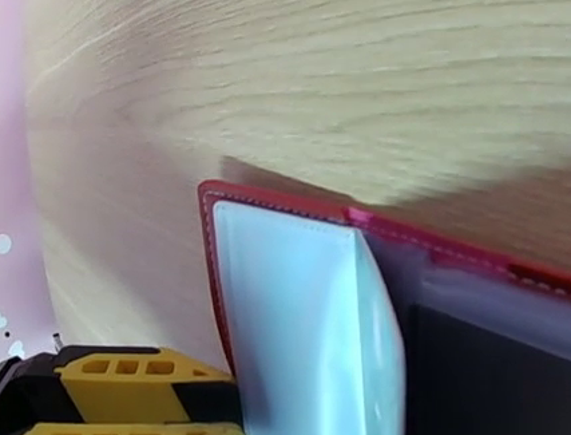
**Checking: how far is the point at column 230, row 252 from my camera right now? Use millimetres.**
160

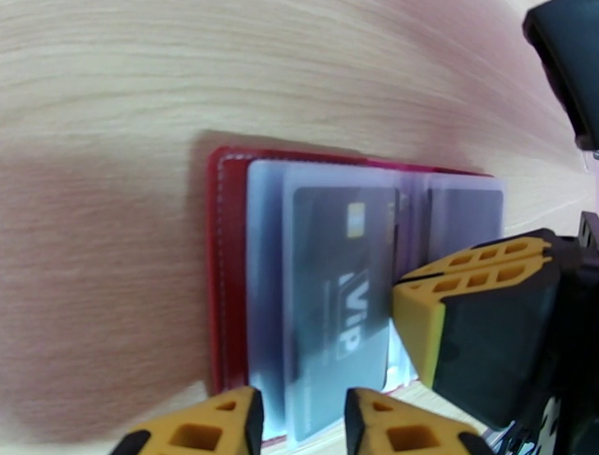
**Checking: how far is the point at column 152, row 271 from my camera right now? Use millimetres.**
90

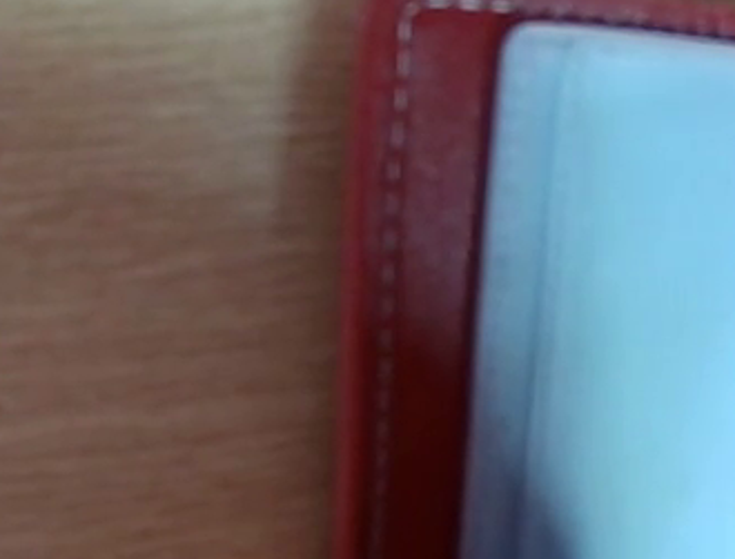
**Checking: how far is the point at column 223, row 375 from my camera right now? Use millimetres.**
85

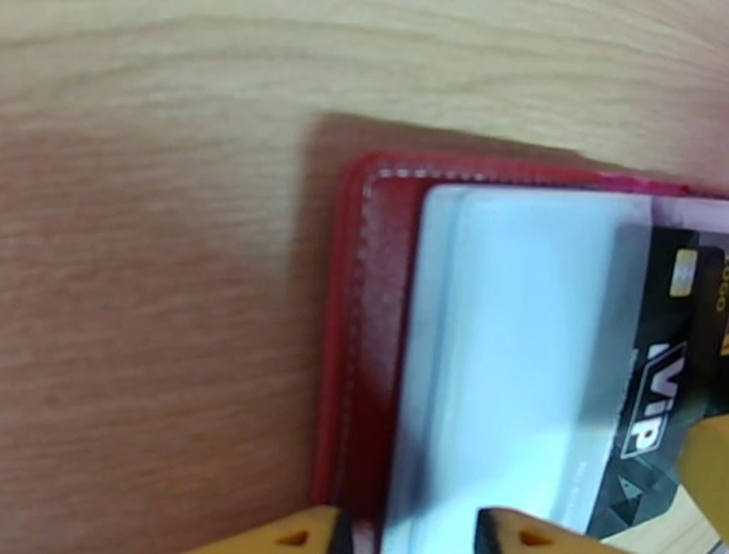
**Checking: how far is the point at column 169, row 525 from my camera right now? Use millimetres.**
80

